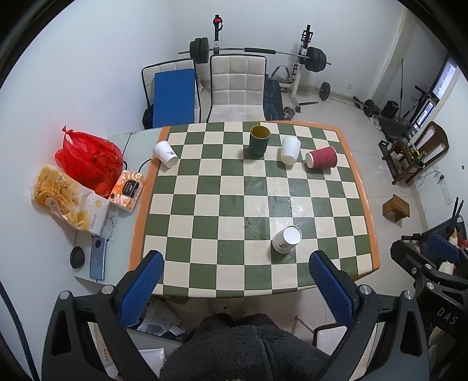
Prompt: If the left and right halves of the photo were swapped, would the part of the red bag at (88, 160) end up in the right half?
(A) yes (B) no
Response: A

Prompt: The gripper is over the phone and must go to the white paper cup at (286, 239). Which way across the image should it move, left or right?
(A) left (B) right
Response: B

